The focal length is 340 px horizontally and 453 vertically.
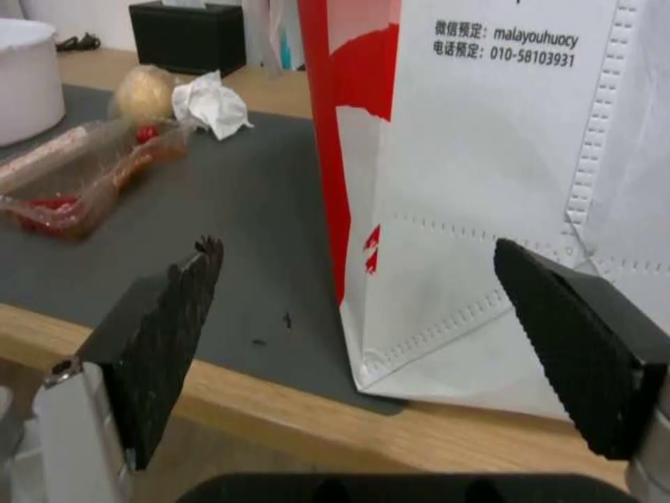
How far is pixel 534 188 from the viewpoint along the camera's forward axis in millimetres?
161

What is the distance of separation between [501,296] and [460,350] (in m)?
0.034

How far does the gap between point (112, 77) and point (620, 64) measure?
2.775 ft

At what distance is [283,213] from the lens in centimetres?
37.2

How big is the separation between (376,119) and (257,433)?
0.545 feet

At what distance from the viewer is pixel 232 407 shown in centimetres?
22.2

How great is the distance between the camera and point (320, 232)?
0.351 m

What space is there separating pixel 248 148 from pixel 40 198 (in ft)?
0.776

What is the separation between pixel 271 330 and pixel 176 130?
11.75 inches

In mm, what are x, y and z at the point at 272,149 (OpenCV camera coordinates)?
(-90, -108, 486)

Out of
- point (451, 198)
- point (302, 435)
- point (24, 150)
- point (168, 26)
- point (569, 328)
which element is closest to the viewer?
point (569, 328)

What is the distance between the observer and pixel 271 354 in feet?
0.814

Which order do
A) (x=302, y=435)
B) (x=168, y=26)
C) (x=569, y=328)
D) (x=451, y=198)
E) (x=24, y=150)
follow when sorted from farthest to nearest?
(x=168, y=26) → (x=24, y=150) → (x=302, y=435) → (x=451, y=198) → (x=569, y=328)

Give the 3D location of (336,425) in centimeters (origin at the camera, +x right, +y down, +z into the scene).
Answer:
(0.1, 8.3, 21.4)

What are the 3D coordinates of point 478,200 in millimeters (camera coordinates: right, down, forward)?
(71, -19, 169)

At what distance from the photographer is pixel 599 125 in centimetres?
14.9

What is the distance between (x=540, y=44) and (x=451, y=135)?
0.146 ft

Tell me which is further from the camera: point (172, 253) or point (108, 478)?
point (172, 253)

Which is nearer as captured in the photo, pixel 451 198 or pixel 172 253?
pixel 451 198

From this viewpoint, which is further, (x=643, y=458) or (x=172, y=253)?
(x=172, y=253)

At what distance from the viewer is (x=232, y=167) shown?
0.445 m

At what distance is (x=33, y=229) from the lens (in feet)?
1.124

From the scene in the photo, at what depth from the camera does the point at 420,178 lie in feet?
0.569
